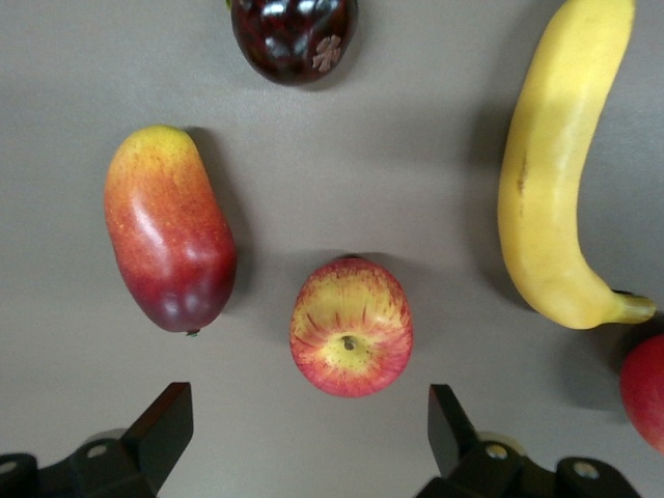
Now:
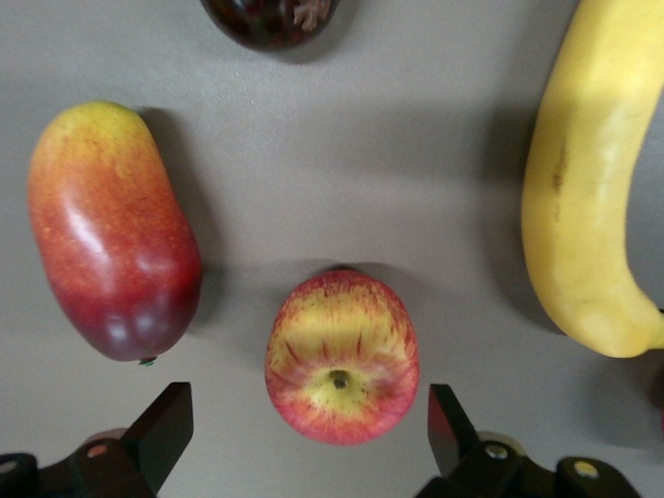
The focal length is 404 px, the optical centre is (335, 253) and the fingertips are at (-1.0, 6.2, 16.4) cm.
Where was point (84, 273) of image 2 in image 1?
[149, 260]
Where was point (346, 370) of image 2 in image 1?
[354, 335]
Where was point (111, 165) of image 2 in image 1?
[170, 175]
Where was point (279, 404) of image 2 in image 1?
[301, 363]
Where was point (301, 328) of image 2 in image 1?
[318, 302]
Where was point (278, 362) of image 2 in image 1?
[301, 329]
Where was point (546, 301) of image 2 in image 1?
[517, 282]
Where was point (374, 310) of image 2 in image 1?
[376, 288]
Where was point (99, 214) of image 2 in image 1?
[161, 213]
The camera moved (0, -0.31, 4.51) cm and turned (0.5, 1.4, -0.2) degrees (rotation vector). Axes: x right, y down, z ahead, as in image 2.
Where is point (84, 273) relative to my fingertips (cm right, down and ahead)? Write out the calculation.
Match in image 1: (149, 260)
Lens distortion: small
Corrected for the turn = (149, 260) rotated by (-0.5, -1.4, 0.2) degrees = (137, 263)
Shift in x = 137 - 84 = 53 px
Pixels from centre = 137 - 335 = -198 px
Depth = (focal length * move right - pixels from centre * move ahead) / shift = (404 * 0 - (-198) * 4.51) / 53 = (0 - (-892.98)) / 53 = 892.98 / 53 = 16.8 cm
Right of the camera ~ -10.6 cm
Down from the camera ~ 0.8 cm
From the fingertips = (right, down, depth) - fingertips = (-10.6, 0.8, 16.8) - (-1.0, 6.2, 16.4) = (-9.6, -5.4, 0.4) cm
Is that point where the fingertips would close? no
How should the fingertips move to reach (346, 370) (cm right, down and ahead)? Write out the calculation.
Match in image 1: (354, 335)
Lens distortion: small
Corrected for the turn = (354, 335) rotated by (-0.5, -1.4, 0.2) degrees = (344, 339)
Shift in y = 339 - 370 = -31 px
Pixels from centre = 339 - 253 = 86 px
Depth = (focal length * move down - pixels from centre * move ahead) / shift = (404 * (-0.31) - 86 * 4.51) / (-31) = (-125.24 - 387.86) / (-31) = -513.1 / (-31) = 16.6 cm
Right of the camera = (x - centre x) * depth / focal length = (346 - 335) * 16.6 / 404 = 0.5 cm
Down from the camera = (y - centre y) * depth / focal length = (370 - 253) * 16.6 / 404 = 4.8 cm
From the fingertips = (right, down, depth) - fingertips = (0.5, 4.8, 16.6) - (-1.0, 6.2, 16.4) = (1.5, -1.4, 0.2) cm
Is that point where the fingertips would close? maybe
